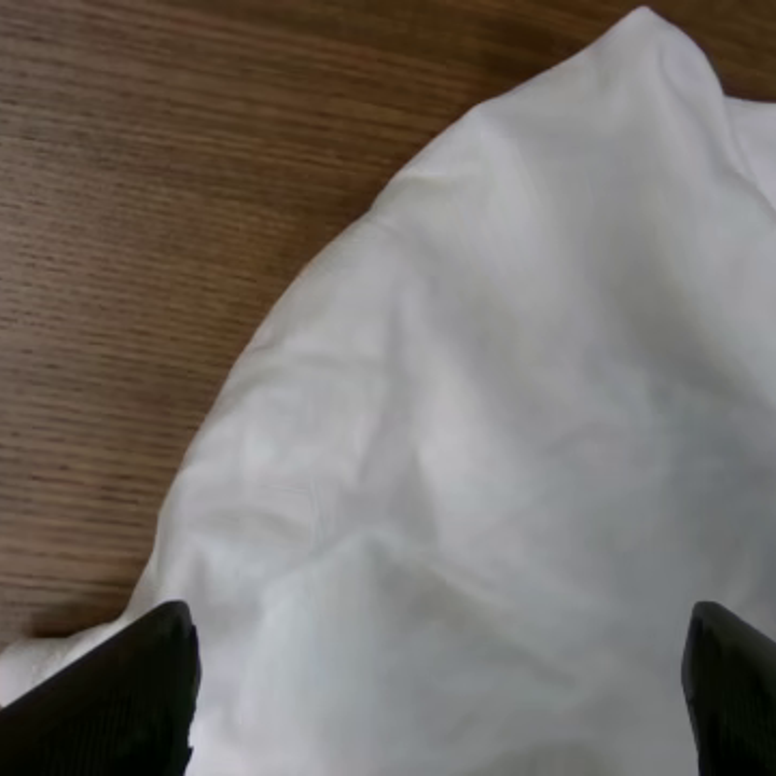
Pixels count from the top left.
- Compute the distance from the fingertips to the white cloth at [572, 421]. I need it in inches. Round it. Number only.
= 4
